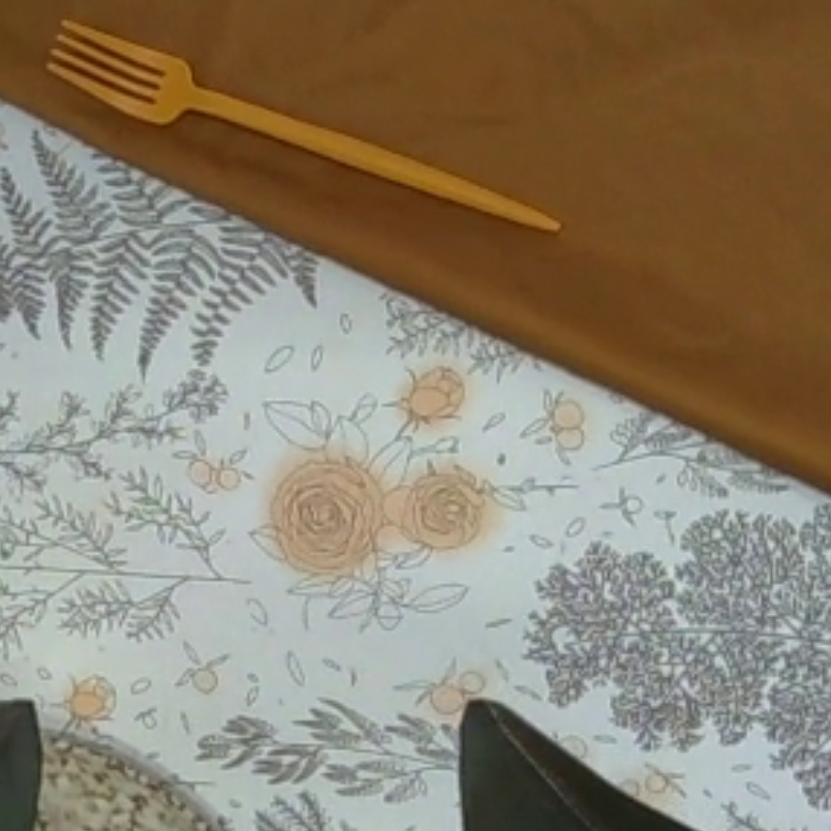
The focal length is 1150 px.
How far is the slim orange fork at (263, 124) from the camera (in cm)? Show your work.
True span ≈ 18.4 cm
Edges: (54, 52), (560, 226)
Apparent span = √((560 − 54)² + (226 − 52)²) = 535 px
Distance = focal length × true span / apparent span = 1150 × 18.4 / 535 = 39.6 cm
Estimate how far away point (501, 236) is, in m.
0.371
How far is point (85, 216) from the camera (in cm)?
40.9
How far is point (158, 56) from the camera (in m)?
0.387
